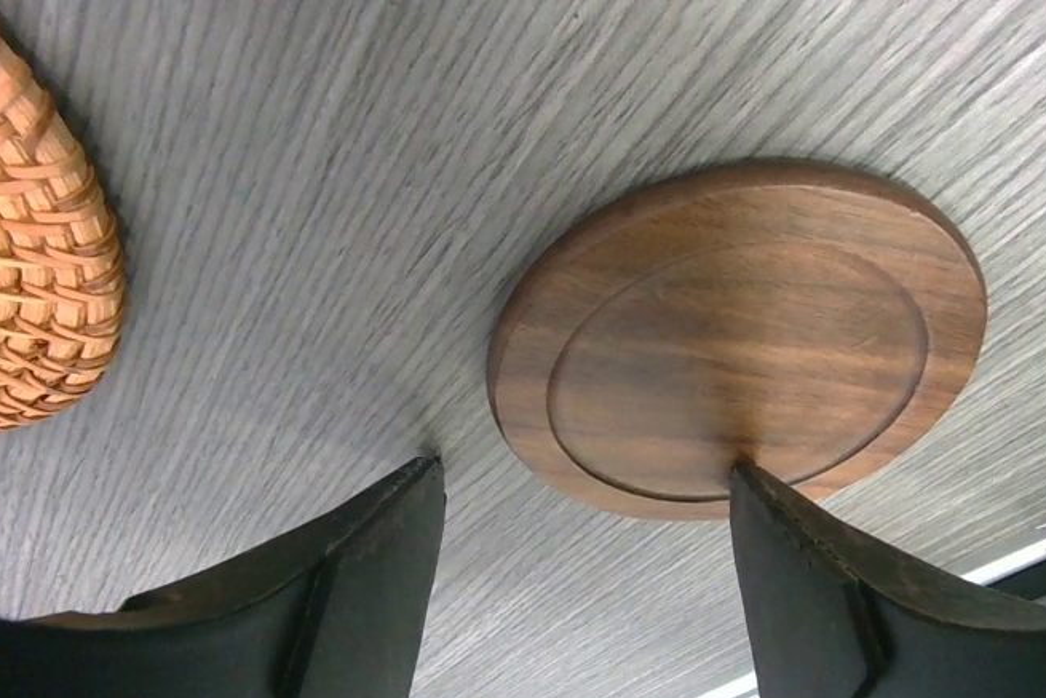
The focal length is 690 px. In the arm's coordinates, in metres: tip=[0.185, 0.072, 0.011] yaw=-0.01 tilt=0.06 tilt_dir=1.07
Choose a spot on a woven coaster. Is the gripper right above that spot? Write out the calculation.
Woven coaster: at (19, 248)
Going straight down, the gripper lands at: (583, 470)
Error right in the image ~ -0.080 m
Error up in the image ~ 0.063 m
Image right, in the arm's axes = (cos(yaw), sin(yaw)) = (cos(-0.01), sin(-0.01)) = (1.000, -0.010)
Image up, in the arm's axes = (-sin(yaw), cos(yaw)) = (0.010, 1.000)
Move = error right * image right + error up * image up = -0.080 * (1.000, -0.010) + 0.063 * (0.010, 1.000) = (-0.079, 0.064) m
New position = tip + move = (0.185, 0.072) + (-0.079, 0.064) = (0.106, 0.136) m
Distance to move = sqrt((-0.079)**2 + 0.064**2) = 0.102 m
Lined up (within 0.02 m)? 0.102 >= 0.02, so no
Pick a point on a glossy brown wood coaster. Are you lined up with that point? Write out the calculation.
Glossy brown wood coaster: at (743, 320)
Going straight down, the gripper lands at: (583, 470)
Error right in the image ~ 0.028 m
Error up in the image ~ 0.044 m
Image right, in the arm's axes = (cos(yaw), sin(yaw)) = (cos(-0.01), sin(-0.01)) = (1.000, -0.010)
Image up, in the arm's axes = (-sin(yaw), cos(yaw)) = (0.010, 1.000)
Move = error right * image right + error up * image up = 0.028 * (1.000, -0.010) + 0.044 * (0.010, 1.000) = (0.028, 0.044) m
New position = tip + move = (0.185, 0.072) + (0.028, 0.044) = (0.213, 0.116) m
Distance to move = sqrt(0.028**2 + 0.044**2) = 0.052 m
Lined up (within 0.02 m)? 0.052 >= 0.02, so no
